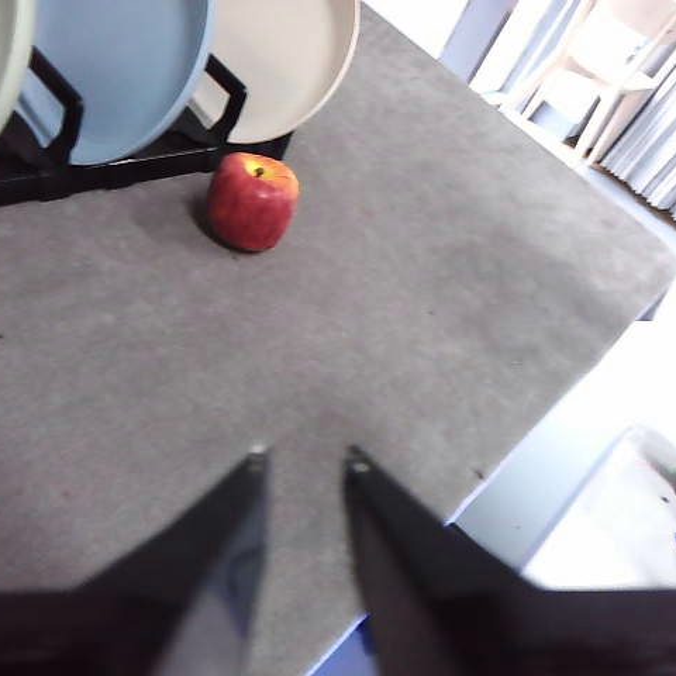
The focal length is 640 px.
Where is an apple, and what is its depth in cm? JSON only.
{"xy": [255, 189], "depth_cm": 48.2}
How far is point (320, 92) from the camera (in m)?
0.56
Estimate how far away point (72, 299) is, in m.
0.43
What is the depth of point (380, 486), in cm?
11.1
